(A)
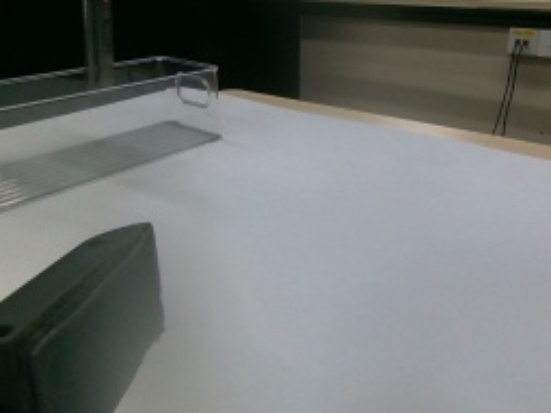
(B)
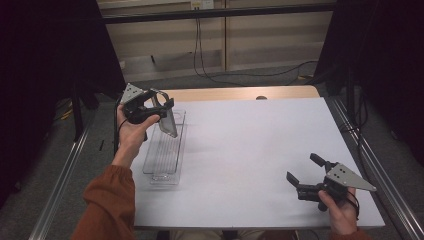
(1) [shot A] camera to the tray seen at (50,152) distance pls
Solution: 39.1 cm
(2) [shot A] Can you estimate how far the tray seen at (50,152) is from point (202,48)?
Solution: 107.3 cm
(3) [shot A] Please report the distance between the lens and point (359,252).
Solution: 28.9 cm
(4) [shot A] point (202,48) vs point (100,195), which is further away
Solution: point (202,48)
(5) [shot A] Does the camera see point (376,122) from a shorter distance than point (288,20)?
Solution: yes
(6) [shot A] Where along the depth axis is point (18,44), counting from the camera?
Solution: 103.5 cm
